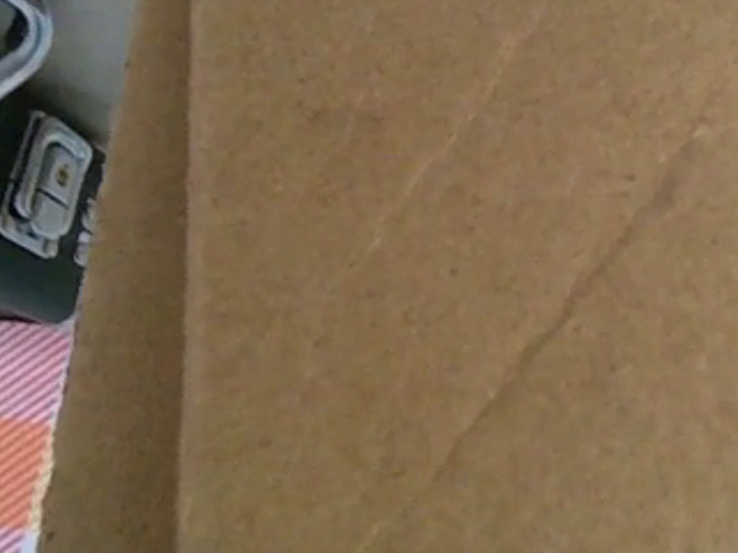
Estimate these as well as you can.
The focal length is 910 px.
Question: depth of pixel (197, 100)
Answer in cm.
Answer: 6.8 centimeters

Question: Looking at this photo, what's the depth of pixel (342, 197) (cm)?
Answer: 6.6 centimeters

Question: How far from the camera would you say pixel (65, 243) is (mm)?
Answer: 295 millimeters

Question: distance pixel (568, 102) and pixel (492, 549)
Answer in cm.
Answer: 3.3 centimeters

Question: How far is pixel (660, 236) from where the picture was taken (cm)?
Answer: 6.4 centimeters

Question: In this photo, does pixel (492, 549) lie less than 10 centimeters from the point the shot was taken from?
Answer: yes

